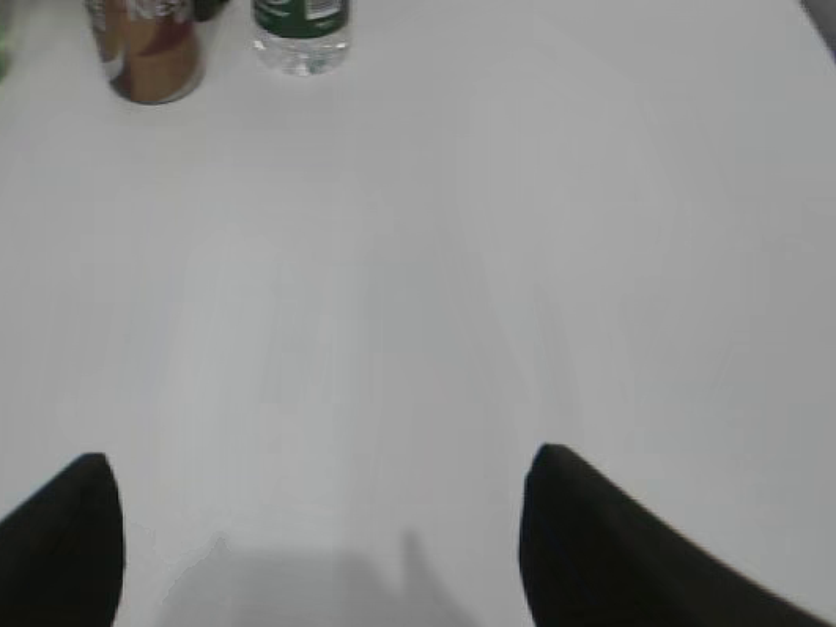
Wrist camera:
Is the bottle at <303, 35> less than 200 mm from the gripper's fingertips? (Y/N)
N
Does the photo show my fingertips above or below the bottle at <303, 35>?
below
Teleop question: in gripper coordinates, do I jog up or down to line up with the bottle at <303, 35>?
up
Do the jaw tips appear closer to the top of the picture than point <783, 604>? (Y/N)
Y
